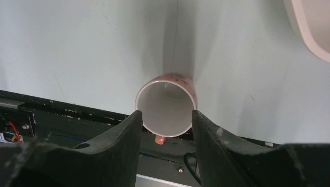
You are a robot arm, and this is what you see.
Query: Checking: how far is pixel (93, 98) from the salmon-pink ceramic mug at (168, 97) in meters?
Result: approx. 0.168 meters
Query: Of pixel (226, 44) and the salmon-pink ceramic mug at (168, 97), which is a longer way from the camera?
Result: the salmon-pink ceramic mug at (168, 97)
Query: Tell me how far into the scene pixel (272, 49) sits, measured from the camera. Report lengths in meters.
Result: approx. 0.259 meters
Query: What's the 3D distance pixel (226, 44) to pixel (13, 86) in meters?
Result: approx. 0.485 meters
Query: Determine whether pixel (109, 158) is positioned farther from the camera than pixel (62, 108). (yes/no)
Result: no
